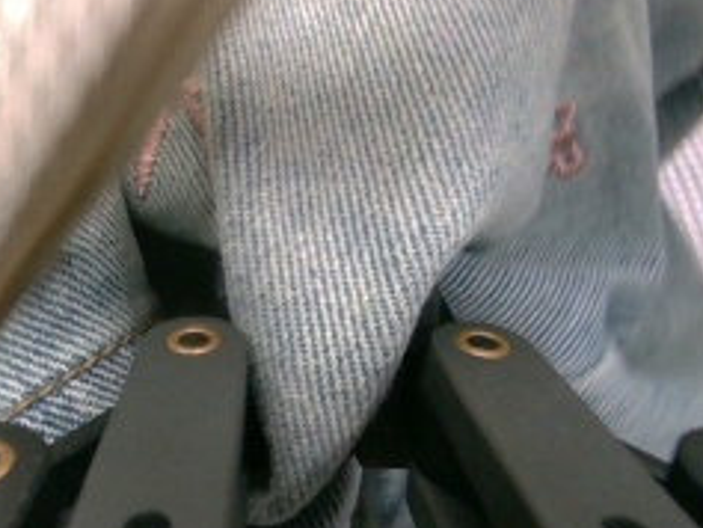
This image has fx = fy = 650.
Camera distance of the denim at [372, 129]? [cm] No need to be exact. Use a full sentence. In this image, the depth of the denim at [372, 129] is roughly 8 centimeters.
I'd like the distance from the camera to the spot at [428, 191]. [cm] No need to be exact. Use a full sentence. The spot at [428, 191] appears at a camera distance of 8 centimeters.
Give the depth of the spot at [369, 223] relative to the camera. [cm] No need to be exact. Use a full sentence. The image puts the spot at [369, 223] at a depth of 8 centimeters.
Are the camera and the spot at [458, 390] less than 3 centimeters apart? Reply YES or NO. NO
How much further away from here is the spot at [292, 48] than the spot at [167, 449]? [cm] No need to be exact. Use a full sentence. The front-to-back separation from the spot at [167, 449] back to the spot at [292, 48] is 2 centimeters.
